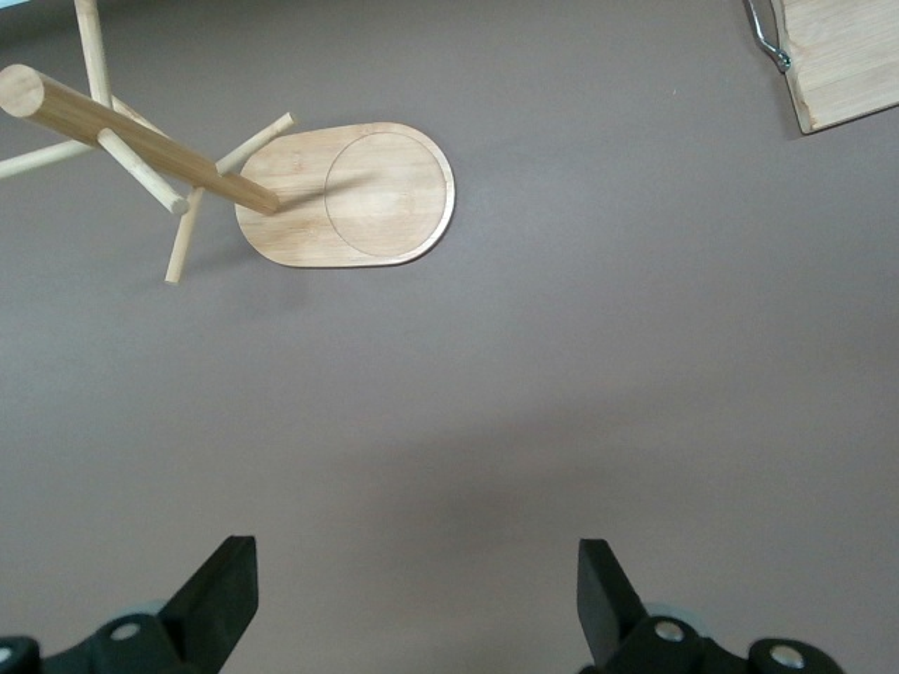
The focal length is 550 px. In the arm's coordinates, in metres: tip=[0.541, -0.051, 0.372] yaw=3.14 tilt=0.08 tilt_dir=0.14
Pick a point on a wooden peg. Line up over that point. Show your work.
Wooden peg: at (176, 204)
Spot straight below the gripper: (473, 367)
Gap right in the image ≈ -0.135 m
Gap up in the image ≈ 0.124 m
Image right, in the arm's axes = (cos(yaw), sin(yaw)) = (cos(3.14), sin(3.14)) = (-1.000, 0.002)
Image up, in the arm's axes = (-sin(yaw), cos(yaw)) = (-0.002, -1.000)
Move = gap right · image right + gap up · image up = -0.135 · (-1.000, 0.002) + 0.124 · (-0.002, -1.000) = (0.135, -0.124) m
Target = tip + move = (0.541, -0.051) + (0.135, -0.124) = (0.676, -0.175) m
Length of the move = √(0.135² + (-0.124)²) = 0.183 m
Already lined up (within 0.02 m)? 0.183 ≥ 0.02, so no
